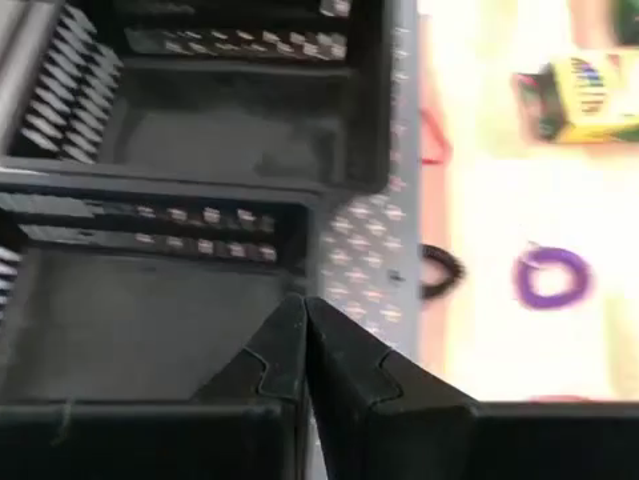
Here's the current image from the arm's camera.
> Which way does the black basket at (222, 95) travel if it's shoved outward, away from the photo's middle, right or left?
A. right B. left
B.
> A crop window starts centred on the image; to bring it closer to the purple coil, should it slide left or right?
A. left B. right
B.
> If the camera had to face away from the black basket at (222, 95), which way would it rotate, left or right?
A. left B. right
B.
